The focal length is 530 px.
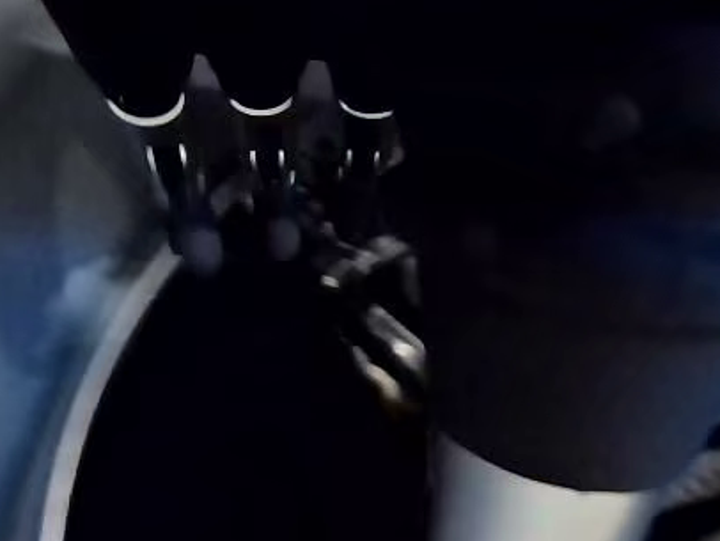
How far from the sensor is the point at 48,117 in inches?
6.46

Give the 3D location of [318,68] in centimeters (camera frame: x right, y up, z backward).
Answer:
(-0.9, 4.3, -11.9)

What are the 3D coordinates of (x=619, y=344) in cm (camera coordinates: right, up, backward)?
(3.0, -0.9, -6.0)

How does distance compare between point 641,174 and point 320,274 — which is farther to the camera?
point 320,274

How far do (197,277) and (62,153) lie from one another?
53 mm

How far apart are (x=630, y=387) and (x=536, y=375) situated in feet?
0.035

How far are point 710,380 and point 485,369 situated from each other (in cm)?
2.6

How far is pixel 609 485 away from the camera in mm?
66

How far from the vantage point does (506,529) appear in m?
0.074

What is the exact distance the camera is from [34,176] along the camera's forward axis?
165 millimetres

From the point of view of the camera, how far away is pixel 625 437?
63 millimetres

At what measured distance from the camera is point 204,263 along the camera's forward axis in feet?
0.476

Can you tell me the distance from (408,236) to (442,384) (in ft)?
0.070

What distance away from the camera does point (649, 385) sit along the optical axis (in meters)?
0.061

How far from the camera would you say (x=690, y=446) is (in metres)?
0.064

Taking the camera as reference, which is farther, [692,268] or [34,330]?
[34,330]

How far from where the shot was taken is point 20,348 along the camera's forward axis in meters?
0.166

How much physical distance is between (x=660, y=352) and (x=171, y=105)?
0.096 meters

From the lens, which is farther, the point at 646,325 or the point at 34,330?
the point at 34,330

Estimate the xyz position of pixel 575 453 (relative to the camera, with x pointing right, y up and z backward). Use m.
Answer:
(0.027, -0.023, -0.066)
